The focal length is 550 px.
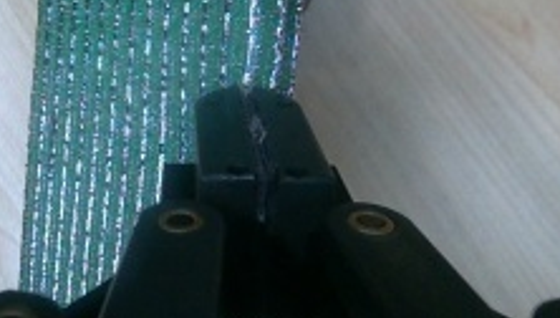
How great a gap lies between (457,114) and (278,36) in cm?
14.0

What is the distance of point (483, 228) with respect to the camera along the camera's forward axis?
23.4cm

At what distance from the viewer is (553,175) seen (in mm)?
237

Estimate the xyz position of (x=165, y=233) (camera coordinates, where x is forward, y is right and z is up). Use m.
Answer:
(0.071, -0.015, -0.010)

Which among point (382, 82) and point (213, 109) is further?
point (382, 82)

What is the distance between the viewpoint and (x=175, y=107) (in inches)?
5.06

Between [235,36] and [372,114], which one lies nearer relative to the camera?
[235,36]

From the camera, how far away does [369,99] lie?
0.747ft

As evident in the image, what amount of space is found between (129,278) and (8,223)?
17.5 cm

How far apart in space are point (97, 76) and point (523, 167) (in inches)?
6.80

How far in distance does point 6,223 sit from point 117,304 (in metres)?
0.18

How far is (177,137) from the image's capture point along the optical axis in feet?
0.42

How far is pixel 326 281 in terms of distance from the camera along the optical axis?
7.7cm

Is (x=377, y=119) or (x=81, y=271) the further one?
(x=377, y=119)

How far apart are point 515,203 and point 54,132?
0.18 metres

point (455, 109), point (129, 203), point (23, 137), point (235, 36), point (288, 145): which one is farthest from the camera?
point (455, 109)

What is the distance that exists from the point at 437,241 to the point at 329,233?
0.548ft

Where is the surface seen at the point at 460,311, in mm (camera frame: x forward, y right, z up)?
(62, 18, -16)

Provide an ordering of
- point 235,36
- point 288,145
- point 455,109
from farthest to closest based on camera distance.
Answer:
point 455,109 > point 235,36 > point 288,145

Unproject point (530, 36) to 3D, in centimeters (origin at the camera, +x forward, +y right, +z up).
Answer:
(23.6, 9.9, 5.0)

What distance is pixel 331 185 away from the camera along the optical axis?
81 mm

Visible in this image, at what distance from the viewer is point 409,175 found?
0.755 feet

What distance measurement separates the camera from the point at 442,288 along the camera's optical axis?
66mm
